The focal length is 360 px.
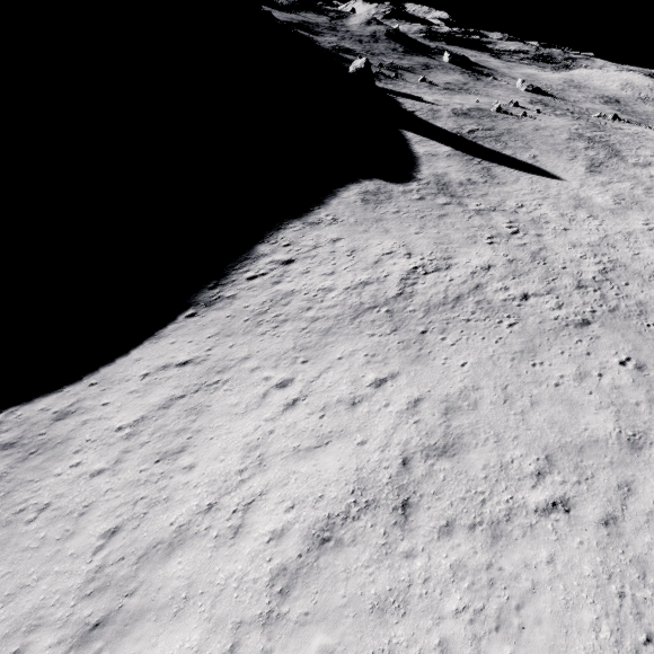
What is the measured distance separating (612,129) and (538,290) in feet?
199

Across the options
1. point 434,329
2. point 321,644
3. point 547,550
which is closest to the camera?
point 321,644

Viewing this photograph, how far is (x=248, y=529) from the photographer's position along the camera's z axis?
9.04 meters

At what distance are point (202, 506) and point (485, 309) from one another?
1391cm

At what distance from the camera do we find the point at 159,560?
852 centimetres

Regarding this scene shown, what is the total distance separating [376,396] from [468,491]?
4.11 metres

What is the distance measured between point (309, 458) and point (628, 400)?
36.3 feet

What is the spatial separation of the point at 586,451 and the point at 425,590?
21.3 ft

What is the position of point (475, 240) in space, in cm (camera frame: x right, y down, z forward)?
(945, -548, 2281)

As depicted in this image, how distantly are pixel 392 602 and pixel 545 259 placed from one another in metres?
20.2

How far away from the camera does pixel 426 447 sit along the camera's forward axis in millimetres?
10810

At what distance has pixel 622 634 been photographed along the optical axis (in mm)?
7070

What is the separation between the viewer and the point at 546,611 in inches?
293

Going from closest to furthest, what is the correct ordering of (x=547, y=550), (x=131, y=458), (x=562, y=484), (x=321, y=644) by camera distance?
(x=321, y=644)
(x=547, y=550)
(x=562, y=484)
(x=131, y=458)

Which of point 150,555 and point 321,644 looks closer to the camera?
point 321,644

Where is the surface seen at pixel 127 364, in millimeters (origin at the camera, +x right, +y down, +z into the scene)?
(-7449, 1423, 13701)

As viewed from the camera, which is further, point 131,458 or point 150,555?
point 131,458

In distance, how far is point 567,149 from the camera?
42.6 meters

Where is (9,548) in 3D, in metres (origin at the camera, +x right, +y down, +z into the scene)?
(-7.48, 5.23, 8.64)

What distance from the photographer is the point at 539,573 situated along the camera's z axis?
26.3ft

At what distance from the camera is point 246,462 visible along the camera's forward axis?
10552 mm

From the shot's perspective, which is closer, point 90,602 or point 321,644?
point 321,644

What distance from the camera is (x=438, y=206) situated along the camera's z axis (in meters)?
27.5
